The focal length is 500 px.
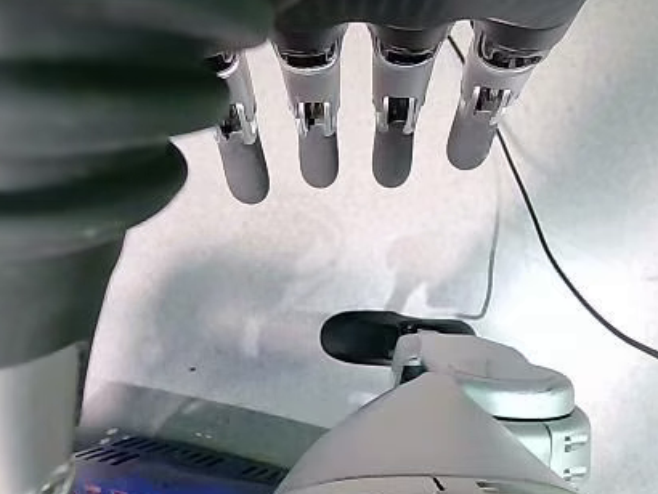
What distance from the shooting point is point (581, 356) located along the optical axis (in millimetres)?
589

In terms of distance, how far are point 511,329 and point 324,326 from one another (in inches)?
9.03

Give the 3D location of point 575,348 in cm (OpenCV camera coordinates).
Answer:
(29.6, 12.2, 59.0)

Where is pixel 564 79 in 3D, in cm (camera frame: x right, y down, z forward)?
(27.5, -19.5, 60.7)

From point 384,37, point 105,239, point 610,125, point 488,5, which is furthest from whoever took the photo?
point 610,125

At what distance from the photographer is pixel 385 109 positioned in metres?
0.171

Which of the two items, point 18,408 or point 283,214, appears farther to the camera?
point 283,214

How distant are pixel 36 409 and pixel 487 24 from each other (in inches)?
4.35

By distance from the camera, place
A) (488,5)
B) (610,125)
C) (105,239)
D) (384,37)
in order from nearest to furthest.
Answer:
(105,239) → (488,5) → (384,37) → (610,125)

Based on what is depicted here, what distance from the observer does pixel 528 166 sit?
611 millimetres

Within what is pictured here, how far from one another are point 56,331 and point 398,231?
1.965 ft

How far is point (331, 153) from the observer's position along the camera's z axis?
0.209m

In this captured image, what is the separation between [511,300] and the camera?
609 mm

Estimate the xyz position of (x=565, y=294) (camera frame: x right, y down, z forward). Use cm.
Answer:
(28.4, 5.6, 59.6)

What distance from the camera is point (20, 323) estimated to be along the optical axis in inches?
2.19

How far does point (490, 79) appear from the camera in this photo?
14.2cm

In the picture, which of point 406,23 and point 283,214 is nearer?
point 406,23

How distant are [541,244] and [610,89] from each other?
0.628ft

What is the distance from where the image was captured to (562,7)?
0.303ft

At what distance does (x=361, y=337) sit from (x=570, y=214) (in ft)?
0.946

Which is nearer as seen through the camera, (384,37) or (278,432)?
(384,37)

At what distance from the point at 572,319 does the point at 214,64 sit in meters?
0.596

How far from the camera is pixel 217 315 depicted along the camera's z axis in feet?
2.235
